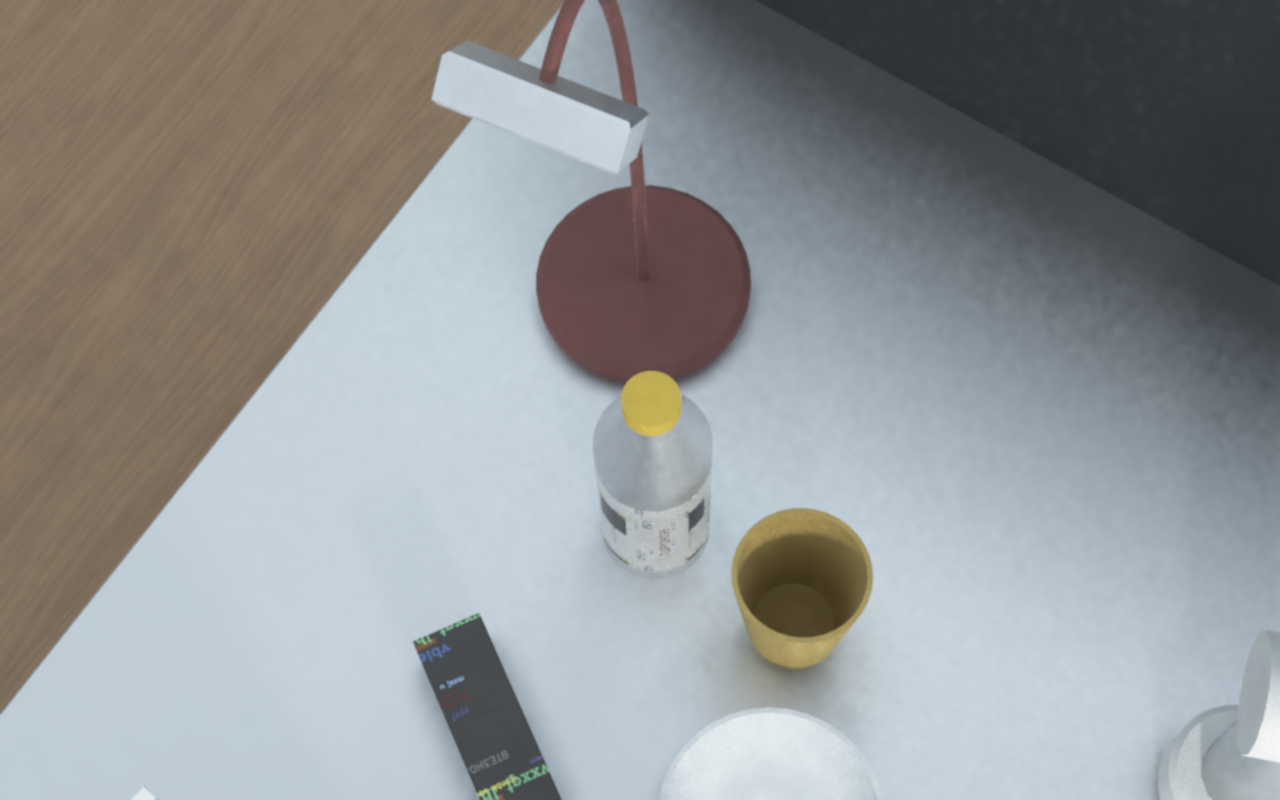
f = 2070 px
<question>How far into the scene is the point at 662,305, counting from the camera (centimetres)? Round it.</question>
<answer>125</answer>
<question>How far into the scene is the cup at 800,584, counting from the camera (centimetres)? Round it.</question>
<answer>119</answer>
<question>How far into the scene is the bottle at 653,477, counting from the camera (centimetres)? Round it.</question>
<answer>106</answer>
